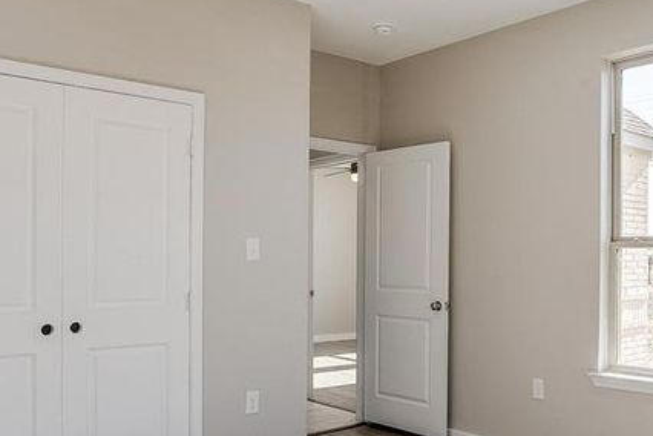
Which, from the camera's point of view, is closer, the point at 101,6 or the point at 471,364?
the point at 101,6

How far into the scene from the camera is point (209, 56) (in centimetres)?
395

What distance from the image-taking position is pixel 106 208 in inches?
141

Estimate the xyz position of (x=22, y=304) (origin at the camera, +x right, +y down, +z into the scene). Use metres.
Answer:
(-1.32, 0.39, 3.33)

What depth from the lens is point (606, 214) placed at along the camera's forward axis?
3902 millimetres

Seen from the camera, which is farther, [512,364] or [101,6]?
[512,364]

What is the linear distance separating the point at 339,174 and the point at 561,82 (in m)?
6.46

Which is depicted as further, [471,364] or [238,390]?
[471,364]

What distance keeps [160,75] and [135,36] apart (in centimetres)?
21

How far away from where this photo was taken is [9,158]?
334cm

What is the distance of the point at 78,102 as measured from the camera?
3534mm

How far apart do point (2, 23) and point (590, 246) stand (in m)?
3.10

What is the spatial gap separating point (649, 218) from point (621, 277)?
365 mm

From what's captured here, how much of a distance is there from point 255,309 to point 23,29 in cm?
172

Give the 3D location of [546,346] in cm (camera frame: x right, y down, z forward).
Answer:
(133, 77, 415)

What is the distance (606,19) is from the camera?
393 centimetres

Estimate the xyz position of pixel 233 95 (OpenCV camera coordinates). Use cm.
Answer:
(-48, -65, 401)

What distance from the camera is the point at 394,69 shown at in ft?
17.8

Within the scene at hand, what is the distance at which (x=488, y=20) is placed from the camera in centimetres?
443

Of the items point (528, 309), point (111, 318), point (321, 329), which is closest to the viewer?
point (111, 318)

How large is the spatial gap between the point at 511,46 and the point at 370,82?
1.33 meters

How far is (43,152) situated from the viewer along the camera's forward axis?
343cm

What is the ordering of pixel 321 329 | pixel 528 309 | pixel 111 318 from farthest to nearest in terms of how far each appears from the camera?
pixel 321 329
pixel 528 309
pixel 111 318
